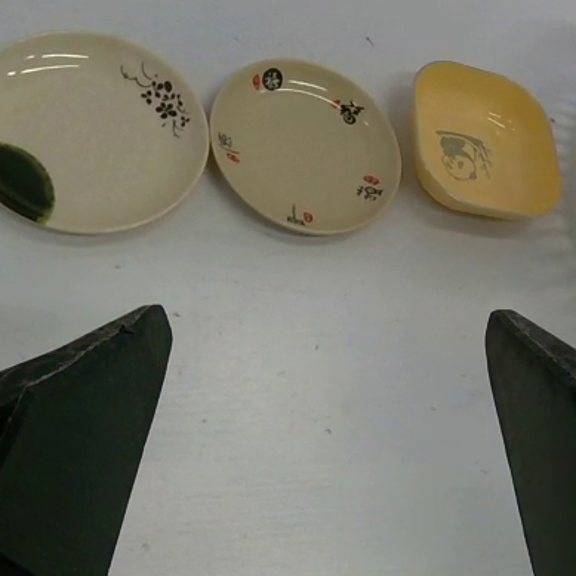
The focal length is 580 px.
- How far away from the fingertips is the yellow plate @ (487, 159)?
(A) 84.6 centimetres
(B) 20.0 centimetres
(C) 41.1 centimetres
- C
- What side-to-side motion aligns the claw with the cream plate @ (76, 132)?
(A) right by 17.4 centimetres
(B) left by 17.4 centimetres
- B
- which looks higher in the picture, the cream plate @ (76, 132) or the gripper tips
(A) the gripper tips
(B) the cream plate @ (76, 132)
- B
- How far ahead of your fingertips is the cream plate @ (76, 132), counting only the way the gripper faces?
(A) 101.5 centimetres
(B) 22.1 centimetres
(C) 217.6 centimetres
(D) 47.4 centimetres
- B
